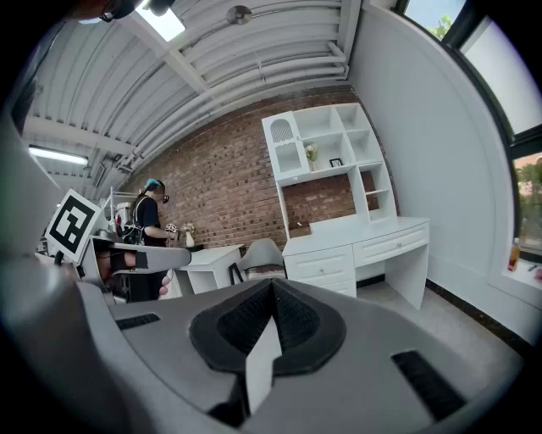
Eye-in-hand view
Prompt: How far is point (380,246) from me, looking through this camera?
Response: Roughly 60.0 centimetres.

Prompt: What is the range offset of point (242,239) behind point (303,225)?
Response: Roughly 36.8 centimetres.

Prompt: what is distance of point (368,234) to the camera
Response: Roughly 68.6 centimetres.

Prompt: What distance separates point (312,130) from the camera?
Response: Roughly 120.9 centimetres.

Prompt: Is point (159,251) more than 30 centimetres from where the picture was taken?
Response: No.

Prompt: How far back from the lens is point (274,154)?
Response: Roughly 105.9 centimetres.

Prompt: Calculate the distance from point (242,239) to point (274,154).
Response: Roughly 100.2 centimetres.

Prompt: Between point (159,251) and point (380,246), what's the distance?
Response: Roughly 91.3 centimetres.

